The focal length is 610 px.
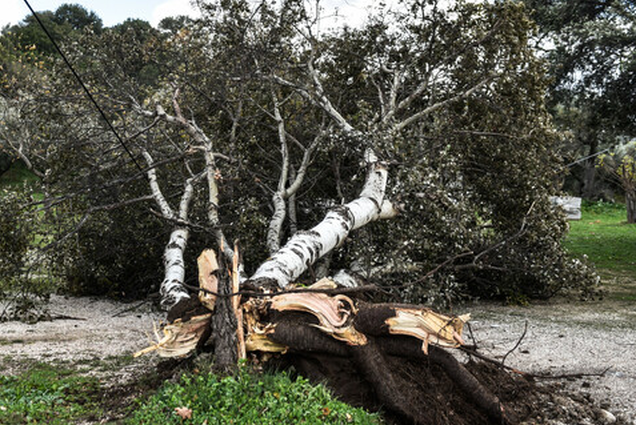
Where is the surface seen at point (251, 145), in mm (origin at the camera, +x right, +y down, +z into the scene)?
(-1059, -1061, 9710)

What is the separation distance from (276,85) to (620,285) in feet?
23.0

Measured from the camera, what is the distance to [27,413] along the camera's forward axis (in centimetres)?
426

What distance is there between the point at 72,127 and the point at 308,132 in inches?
152

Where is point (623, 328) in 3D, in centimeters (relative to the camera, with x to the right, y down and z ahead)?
(380, 144, 761)

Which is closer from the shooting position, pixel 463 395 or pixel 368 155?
pixel 463 395

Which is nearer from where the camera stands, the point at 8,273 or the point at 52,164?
the point at 8,273

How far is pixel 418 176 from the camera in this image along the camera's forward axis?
8.13 metres

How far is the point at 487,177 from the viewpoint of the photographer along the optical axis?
31.1 ft

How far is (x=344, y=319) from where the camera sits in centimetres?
469

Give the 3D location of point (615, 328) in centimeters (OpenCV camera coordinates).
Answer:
(370, 144, 760)

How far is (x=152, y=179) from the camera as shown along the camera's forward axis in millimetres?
7772

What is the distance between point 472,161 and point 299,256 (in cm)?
468

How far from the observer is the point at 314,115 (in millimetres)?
9818

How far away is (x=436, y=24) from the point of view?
9498 millimetres

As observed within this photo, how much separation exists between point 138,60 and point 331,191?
3.58 metres

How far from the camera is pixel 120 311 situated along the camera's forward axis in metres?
8.70

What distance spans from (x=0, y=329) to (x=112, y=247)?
1991mm

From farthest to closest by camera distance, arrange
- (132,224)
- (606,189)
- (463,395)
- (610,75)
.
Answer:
(606,189) > (610,75) > (132,224) > (463,395)

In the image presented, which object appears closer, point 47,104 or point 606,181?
point 47,104

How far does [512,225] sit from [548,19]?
7.01m

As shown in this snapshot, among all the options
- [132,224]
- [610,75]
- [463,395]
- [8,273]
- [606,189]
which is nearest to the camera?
[463,395]

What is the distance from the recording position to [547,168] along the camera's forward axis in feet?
31.6
